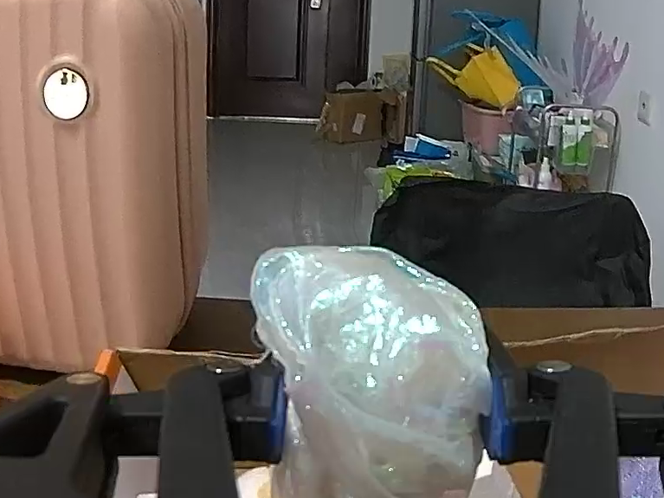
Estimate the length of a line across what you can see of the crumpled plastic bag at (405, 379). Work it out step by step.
Physical size ≈ 3.7 cm
Endpoints: (285, 382), (490, 377)
Size in the image = √((490 − 285)² + (382 − 377)²) = 205 px
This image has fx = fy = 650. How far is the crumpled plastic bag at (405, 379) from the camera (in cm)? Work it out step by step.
Distance = focal length × physical size ÷ size in the image = 650 × 3.7 ÷ 205 = 11.7 cm
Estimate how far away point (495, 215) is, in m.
1.138
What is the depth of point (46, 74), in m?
0.283
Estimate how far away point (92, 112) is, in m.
0.291
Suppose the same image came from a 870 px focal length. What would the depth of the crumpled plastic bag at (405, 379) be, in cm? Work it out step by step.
Distance = focal length × physical size ÷ size in the image = 870 × 3.7 ÷ 205 = 15.7 cm
